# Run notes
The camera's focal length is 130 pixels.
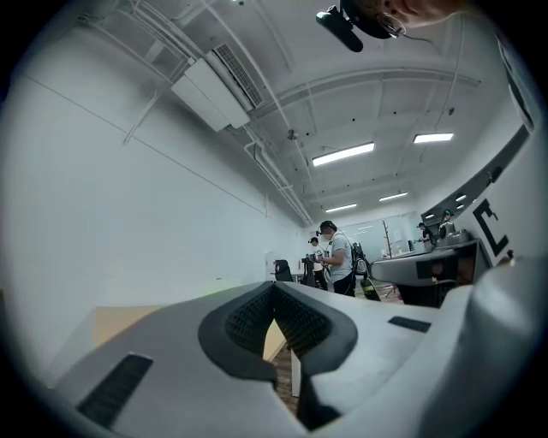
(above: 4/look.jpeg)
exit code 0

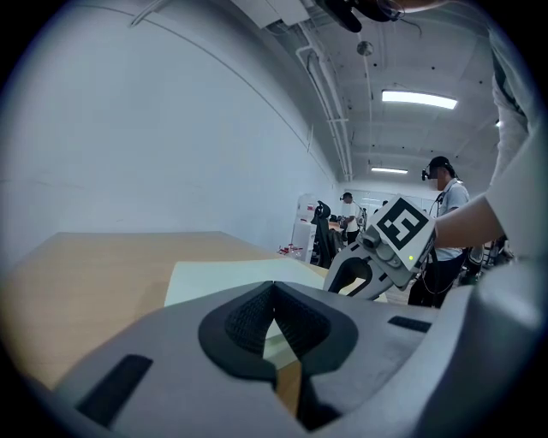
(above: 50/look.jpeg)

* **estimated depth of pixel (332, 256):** 1.33 m
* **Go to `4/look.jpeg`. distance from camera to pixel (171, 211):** 1.08 m
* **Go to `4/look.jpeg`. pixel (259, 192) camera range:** 2.95 m
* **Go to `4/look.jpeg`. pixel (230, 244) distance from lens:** 1.78 m
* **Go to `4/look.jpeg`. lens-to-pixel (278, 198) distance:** 4.09 m
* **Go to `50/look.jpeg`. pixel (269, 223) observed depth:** 1.56 m
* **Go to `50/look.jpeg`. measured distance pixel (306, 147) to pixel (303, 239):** 1.62 m
